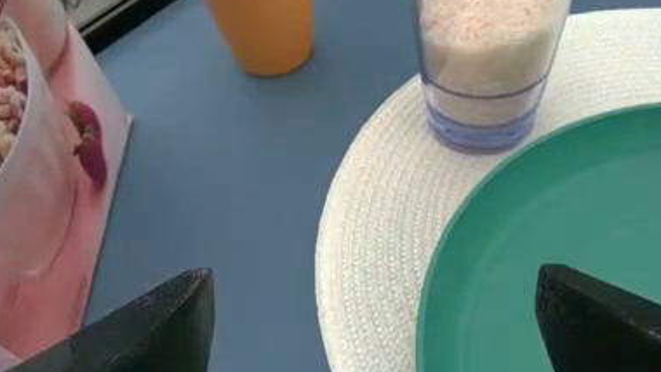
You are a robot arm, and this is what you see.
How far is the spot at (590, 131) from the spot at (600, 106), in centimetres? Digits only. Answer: 7.3
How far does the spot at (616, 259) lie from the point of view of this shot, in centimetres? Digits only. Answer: 25.5
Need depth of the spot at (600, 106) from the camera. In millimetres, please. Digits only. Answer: 330
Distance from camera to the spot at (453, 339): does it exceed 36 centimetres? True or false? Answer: False
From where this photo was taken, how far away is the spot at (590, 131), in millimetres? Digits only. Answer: 269
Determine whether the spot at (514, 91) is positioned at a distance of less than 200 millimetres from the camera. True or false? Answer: False
